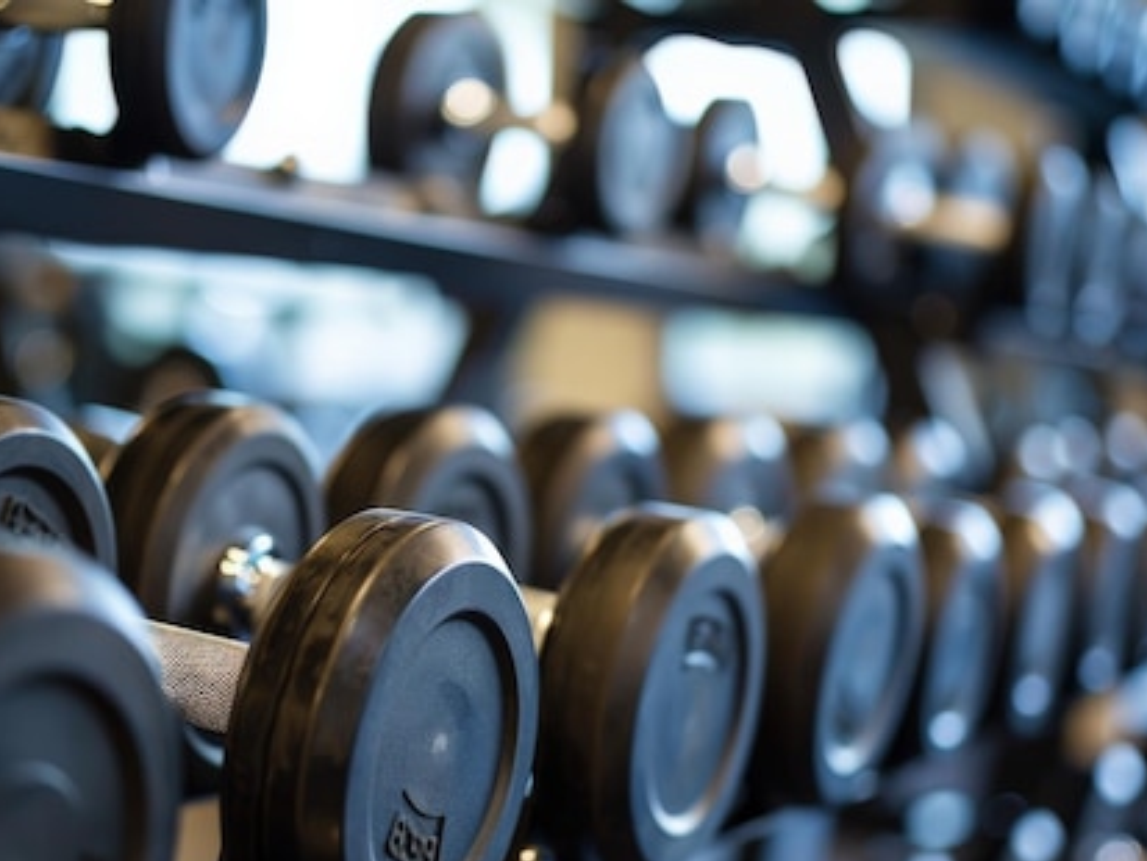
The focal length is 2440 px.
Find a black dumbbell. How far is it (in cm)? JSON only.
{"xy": [595, 631], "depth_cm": 91.2}
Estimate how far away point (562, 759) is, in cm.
91.2
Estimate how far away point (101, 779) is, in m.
0.674
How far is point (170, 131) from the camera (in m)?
0.917
